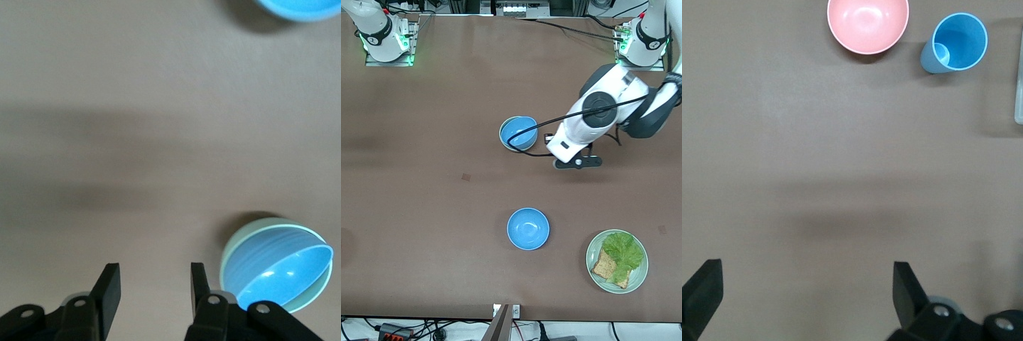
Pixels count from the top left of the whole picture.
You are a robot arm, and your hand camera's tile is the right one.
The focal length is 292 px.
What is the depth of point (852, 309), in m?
0.598
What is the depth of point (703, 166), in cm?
56.1
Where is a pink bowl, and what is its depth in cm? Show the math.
Location: (867, 16)
Endpoints: (827, 17), (908, 17)
Span in the image = 908 - 827 = 81 px
True span ~ 13.6 cm
Depth = focal length * true span / span in the image = 292 * 13.6 / 81 = 49.0 cm
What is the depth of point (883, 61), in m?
0.536
